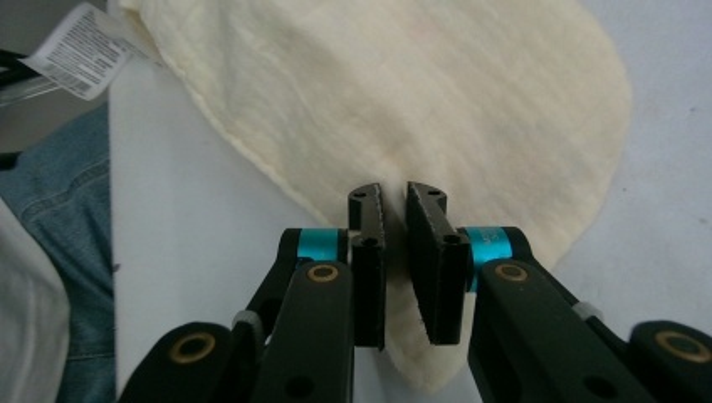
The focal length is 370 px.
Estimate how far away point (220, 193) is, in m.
0.15
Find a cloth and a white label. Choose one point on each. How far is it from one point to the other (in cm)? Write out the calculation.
Cloth: pixel (459, 96), depth: about 13.3 cm
White label: pixel (79, 57), depth: about 18.9 cm
Gap across the image: about 18.6 cm
Depth gap = 18.9 - 13.3 = 5.6 cm
Distance = sqrt(gap across the image^2 + depth gap^2) = sqrt(18.6^2 + 5.6^2) = 19.4 cm
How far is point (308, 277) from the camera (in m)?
0.07
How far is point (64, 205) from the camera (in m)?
0.26
